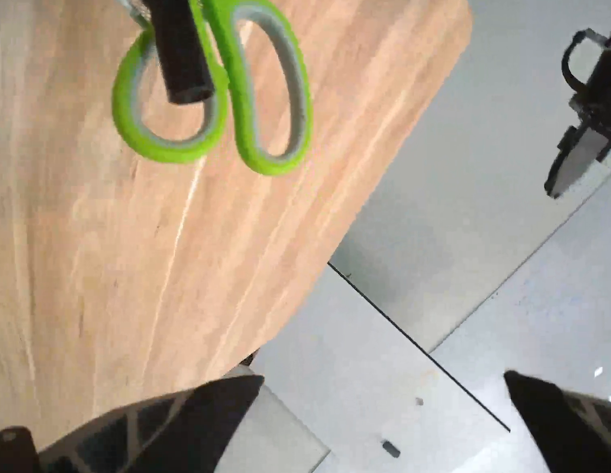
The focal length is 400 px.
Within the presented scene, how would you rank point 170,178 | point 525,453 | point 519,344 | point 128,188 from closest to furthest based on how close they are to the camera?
point 128,188, point 170,178, point 519,344, point 525,453

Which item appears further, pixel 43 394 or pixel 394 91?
pixel 394 91

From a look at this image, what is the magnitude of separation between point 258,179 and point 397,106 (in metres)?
0.292

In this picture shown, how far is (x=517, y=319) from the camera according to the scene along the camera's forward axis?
189.0cm

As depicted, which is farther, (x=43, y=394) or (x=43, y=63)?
(x=43, y=394)

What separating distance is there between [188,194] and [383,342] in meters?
1.909

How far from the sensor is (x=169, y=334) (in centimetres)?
61.3

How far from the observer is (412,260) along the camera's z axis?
220.6cm

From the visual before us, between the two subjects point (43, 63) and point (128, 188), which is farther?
point (128, 188)

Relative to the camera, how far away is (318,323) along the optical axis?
241.3cm

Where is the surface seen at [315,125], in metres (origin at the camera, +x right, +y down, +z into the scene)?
(0.010, -0.142, 0.511)

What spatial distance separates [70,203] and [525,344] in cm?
216.0

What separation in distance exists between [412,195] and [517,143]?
0.611 metres

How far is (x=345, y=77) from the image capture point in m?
0.481

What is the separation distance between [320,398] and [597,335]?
5.737 feet

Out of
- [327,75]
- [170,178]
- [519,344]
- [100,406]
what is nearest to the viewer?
[170,178]

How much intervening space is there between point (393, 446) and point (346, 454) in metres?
0.432

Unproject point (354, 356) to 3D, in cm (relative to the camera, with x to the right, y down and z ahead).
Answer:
(27.3, 71.2, 230.0)

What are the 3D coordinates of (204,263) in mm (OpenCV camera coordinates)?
(-137, 34, 549)

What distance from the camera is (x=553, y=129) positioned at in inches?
63.71

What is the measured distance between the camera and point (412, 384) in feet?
6.878

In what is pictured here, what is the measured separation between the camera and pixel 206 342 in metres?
0.754

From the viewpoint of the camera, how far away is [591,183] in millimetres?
1550
